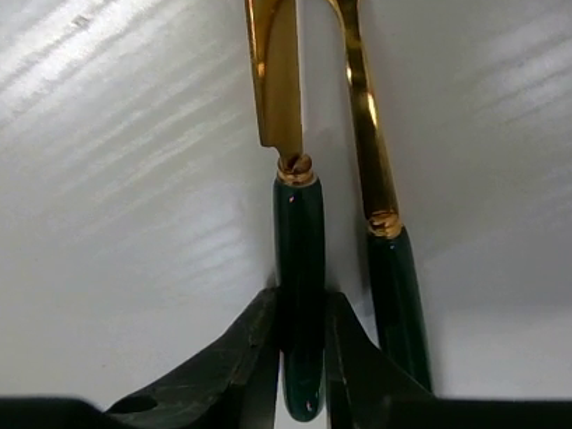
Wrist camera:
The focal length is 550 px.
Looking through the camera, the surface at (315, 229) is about thirteen centimetres away.
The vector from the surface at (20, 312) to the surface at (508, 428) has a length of fifteen centimetres.
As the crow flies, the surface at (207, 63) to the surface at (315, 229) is four centimetres.
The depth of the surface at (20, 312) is sixteen centimetres.
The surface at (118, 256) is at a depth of fourteen centimetres.
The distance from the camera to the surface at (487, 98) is eleven centimetres.
